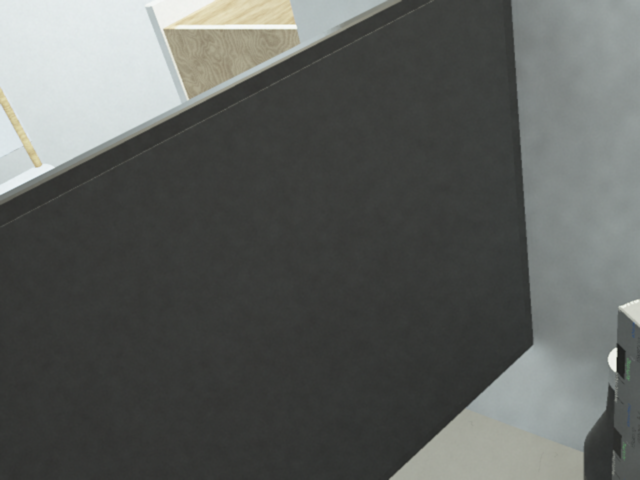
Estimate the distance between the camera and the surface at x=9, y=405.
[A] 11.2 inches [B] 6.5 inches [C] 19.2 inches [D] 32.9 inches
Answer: A
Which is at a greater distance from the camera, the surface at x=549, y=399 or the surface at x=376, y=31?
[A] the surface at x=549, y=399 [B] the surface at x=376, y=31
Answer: A
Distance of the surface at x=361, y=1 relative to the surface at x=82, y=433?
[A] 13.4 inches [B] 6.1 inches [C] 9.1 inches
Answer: A
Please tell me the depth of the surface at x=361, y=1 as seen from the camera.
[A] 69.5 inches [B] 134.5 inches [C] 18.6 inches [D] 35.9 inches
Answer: C
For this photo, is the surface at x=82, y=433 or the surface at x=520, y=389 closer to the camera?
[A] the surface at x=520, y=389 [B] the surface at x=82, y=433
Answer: B
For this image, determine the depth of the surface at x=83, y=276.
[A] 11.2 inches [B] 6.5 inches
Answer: A
